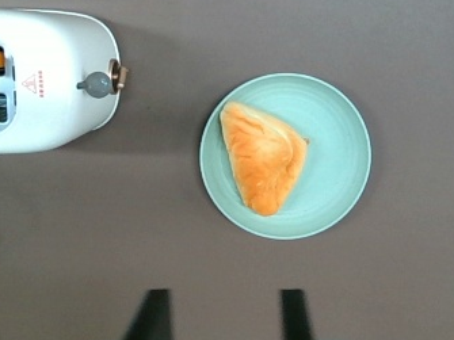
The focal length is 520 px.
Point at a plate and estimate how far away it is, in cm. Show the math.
Position in the image: (332, 180)
Edge pixels: (199, 156), (370, 156)
Span in pixels = 370 - 199 = 171 px
True span: about 20.1 cm
Depth = focal length * true span / span in pixels = 520 * 20.1 / 171 = 61.1 cm
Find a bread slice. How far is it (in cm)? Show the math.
Position in the image: (266, 149)
Edge pixels: (226, 145), (297, 180)
Span in pixels = sqrt((297 - 226)^2 + (180 - 145)^2) = 79 px
True span: about 9.4 cm
Depth = focal length * true span / span in pixels = 520 * 9.4 / 79 = 61.9 cm
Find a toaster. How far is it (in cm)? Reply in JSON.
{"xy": [56, 88], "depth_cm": 45.7}
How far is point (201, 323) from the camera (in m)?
0.666
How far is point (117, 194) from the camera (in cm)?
63.8
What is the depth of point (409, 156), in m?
0.631
